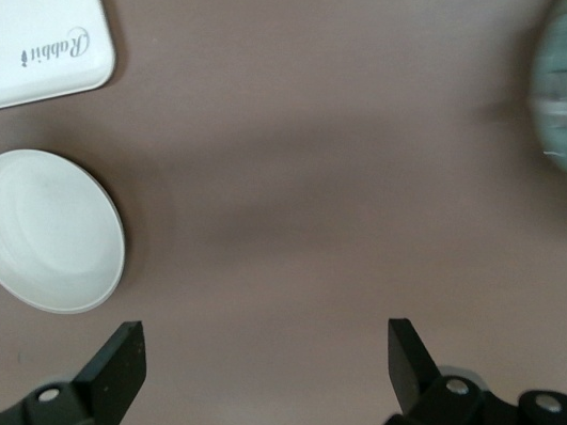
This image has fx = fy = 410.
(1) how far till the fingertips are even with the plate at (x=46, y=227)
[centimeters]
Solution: 32.7 cm
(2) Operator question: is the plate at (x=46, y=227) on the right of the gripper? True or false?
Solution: false
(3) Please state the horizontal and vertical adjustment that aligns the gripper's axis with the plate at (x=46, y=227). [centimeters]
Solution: left by 28.2 cm, down by 3.9 cm
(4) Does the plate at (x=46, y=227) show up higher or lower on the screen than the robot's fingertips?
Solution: higher
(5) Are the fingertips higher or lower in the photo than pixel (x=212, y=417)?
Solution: higher
